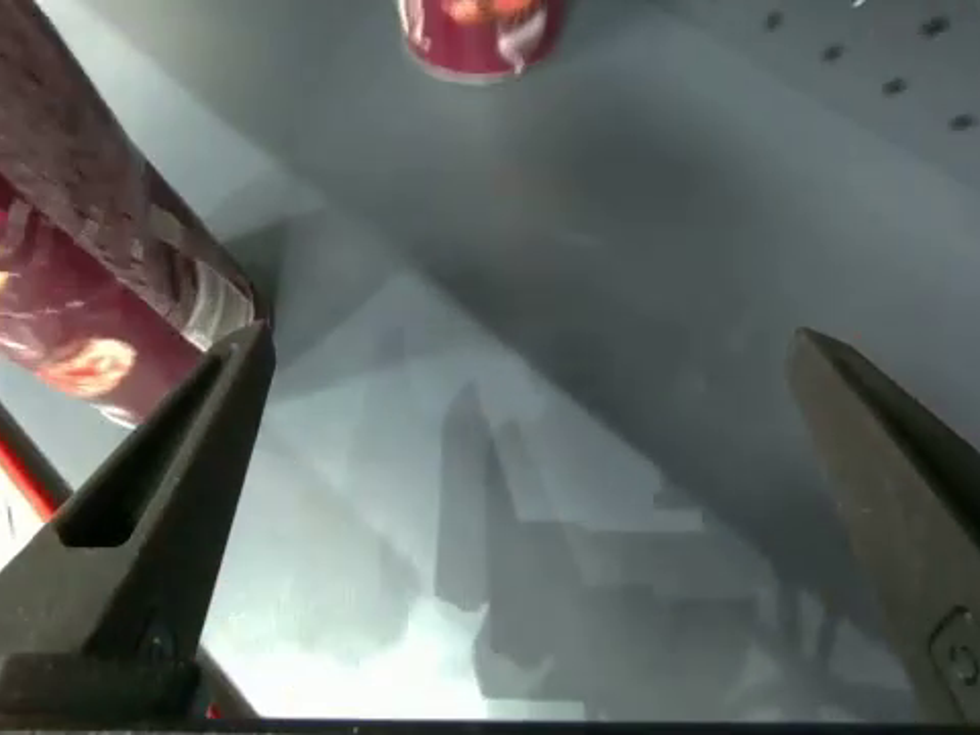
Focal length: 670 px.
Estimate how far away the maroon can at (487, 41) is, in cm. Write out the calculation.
True span ≈ 5.9 cm
Edge pixels: (407, 41), (554, 41)
Span in the image = 554 − 407 = 147 px
Distance = focal length × true span ÷ span in the image = 670 × 5.9 ÷ 147 = 26.9 cm
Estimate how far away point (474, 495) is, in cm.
21.5
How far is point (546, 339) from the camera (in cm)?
23.3
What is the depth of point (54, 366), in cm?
16.9
